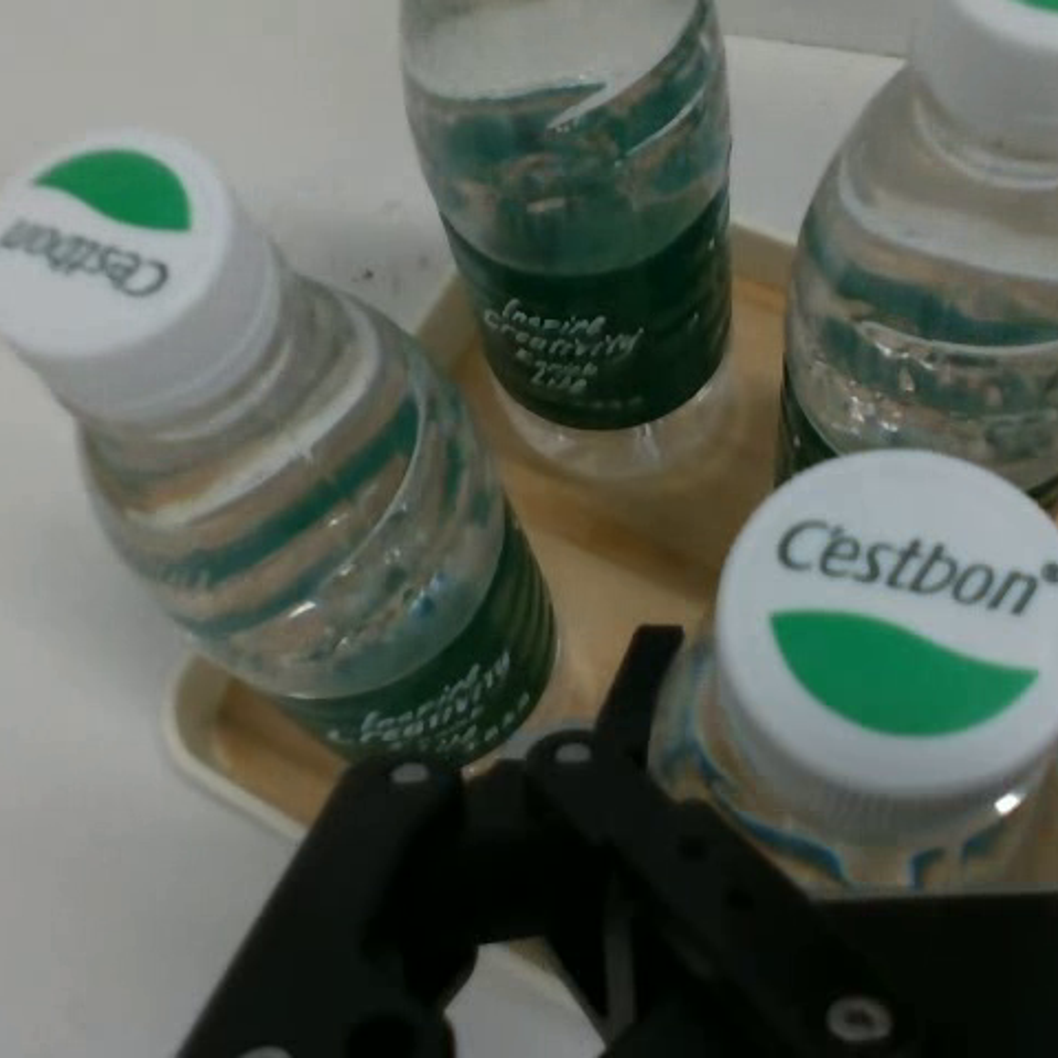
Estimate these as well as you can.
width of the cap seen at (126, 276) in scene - 3.0 centimeters
